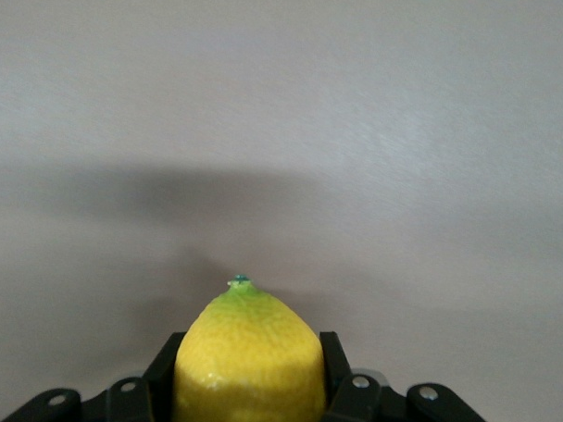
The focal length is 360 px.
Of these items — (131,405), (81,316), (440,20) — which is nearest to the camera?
(131,405)

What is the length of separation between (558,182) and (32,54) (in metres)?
0.311

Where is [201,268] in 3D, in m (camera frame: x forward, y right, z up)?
(0.217, -0.049, -0.035)

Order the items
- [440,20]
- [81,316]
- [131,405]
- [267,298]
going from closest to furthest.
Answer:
[131,405], [267,298], [440,20], [81,316]

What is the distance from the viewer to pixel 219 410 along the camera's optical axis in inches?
4.39

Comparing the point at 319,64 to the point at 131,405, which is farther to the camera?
the point at 319,64

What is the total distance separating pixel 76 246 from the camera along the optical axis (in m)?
0.216

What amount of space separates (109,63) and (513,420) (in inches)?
12.99

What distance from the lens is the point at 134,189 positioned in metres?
0.211

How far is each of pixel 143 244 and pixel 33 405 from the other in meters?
0.121

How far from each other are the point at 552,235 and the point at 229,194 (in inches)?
7.59

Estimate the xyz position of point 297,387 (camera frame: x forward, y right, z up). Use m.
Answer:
(0.117, 0.005, -0.058)

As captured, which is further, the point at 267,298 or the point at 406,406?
the point at 267,298

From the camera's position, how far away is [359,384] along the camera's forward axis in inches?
4.36

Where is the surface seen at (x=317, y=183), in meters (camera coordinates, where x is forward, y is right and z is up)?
(0.209, 0.021, 0.016)

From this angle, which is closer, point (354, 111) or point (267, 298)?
point (267, 298)

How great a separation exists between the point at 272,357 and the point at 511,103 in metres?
0.191

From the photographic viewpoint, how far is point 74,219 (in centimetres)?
21.4

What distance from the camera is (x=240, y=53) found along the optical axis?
200 mm

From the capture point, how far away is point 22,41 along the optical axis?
0.658 feet

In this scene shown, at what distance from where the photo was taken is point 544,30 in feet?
0.647

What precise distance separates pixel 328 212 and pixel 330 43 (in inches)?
3.73

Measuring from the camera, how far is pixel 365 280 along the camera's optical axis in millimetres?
216
